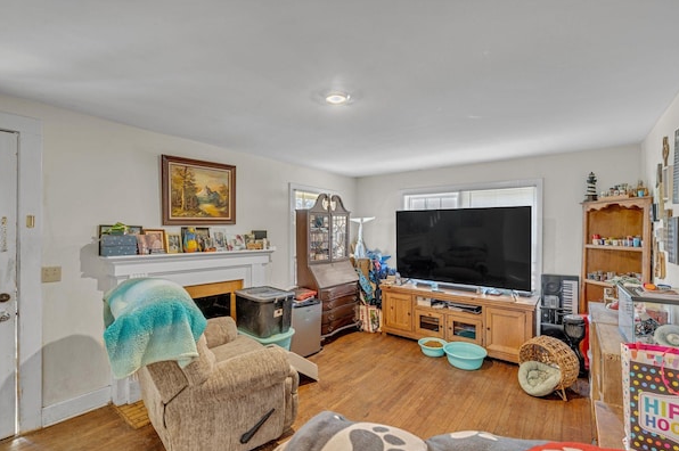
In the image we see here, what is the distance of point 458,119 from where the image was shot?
2.55 m

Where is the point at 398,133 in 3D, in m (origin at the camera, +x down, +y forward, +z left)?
(-0.85, 2.96, -0.55)

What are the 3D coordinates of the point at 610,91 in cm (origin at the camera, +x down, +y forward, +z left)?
(-86, 202, -174)

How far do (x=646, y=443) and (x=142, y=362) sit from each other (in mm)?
2126

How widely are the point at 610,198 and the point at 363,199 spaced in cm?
326

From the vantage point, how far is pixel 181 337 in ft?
5.42

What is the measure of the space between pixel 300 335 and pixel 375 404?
125 centimetres

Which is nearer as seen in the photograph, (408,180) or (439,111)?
(439,111)

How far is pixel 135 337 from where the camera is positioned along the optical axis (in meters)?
1.54

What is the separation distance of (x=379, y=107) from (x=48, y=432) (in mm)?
3351

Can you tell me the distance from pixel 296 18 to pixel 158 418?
223 centimetres

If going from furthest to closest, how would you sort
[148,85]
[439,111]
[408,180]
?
[408,180], [439,111], [148,85]

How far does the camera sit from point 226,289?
11.2 feet

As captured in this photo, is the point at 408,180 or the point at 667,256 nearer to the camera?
the point at 667,256

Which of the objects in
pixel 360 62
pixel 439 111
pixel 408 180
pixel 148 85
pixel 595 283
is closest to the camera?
pixel 360 62

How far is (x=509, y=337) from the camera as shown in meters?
3.36

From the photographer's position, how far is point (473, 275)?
12.4 ft

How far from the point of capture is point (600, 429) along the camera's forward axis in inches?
55.6

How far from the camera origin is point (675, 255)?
1854 millimetres

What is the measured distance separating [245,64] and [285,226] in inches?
104

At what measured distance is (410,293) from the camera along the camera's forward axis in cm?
409

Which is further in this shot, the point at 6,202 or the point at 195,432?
the point at 6,202

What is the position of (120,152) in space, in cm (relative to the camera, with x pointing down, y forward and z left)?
(-63, 277, 188)
